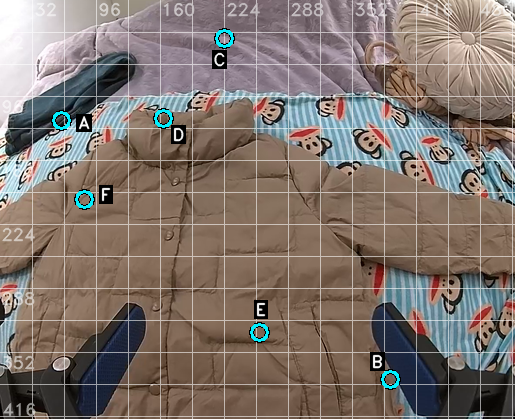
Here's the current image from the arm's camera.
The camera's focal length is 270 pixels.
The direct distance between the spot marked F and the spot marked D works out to 0.21 m.
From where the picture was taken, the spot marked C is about 0.71 m away.
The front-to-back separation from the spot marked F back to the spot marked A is 0.17 m.
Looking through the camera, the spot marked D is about 0.47 m away.
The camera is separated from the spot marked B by 0.25 m.
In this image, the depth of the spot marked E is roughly 0.29 m.
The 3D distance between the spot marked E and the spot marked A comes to 0.71 m.
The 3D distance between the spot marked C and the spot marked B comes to 0.90 m.
